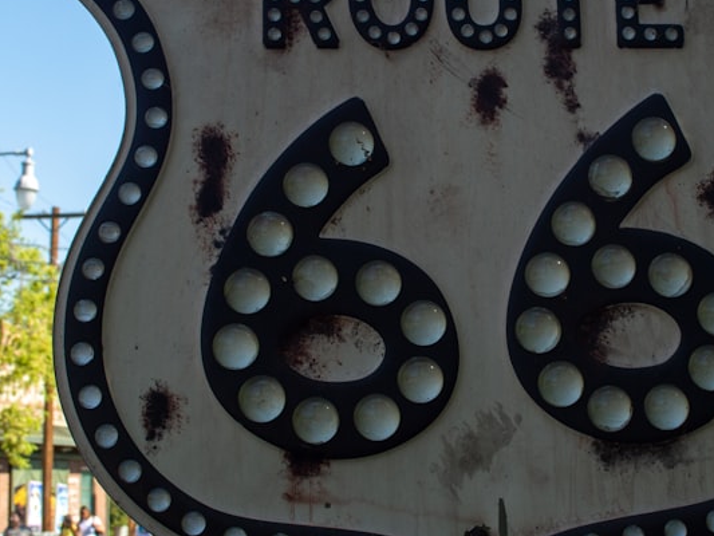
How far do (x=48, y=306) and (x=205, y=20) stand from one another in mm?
32548

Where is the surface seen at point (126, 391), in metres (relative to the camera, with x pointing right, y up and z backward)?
(-0.29, -0.16, -1.72)

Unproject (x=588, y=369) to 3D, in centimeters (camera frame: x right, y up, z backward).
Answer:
(30, -13, -172)

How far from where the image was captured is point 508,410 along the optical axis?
1.73m

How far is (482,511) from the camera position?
172 centimetres

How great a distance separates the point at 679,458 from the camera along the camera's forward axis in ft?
5.63

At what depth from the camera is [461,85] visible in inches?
71.5

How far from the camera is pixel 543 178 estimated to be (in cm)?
179

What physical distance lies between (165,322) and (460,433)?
1.33 ft

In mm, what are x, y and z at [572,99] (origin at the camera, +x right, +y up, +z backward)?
(296, 231, -1803)

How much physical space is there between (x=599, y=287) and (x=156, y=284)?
0.58 metres

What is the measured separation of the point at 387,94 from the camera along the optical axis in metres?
1.81

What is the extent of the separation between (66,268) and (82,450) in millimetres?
233

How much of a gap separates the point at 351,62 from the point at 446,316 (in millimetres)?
374

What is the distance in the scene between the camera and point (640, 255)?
5.71ft

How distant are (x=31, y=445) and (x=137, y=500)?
34445 mm

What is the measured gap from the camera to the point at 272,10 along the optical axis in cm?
182

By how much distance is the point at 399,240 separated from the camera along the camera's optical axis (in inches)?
69.8
